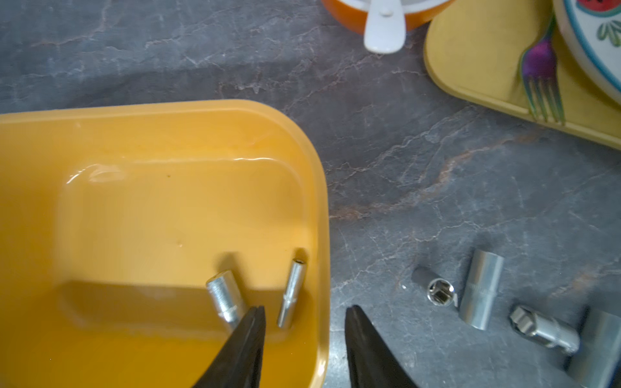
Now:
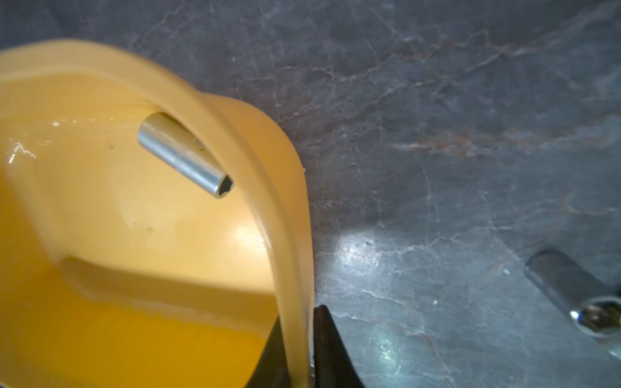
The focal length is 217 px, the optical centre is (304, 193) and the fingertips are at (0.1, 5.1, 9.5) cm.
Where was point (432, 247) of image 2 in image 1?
[357, 279]
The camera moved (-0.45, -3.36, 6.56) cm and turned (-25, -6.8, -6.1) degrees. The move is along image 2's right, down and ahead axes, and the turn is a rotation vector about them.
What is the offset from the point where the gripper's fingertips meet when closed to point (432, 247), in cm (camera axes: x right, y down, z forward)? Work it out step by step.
Same point in image 1: (357, 279)
Lens distortion: small, but non-square pixels can throw off triangulation
Depth ≈ 10.8 cm
Right of the camera ≈ 6.4 cm
Down from the camera ≈ 2.5 cm
From the fingertips = (right, down, depth) - fingertips = (6.4, 2.5, 10.8) - (0.1, 5.1, 9.5) = (6.3, -2.6, 1.3) cm
Would the fingertips close on that exact spot? no
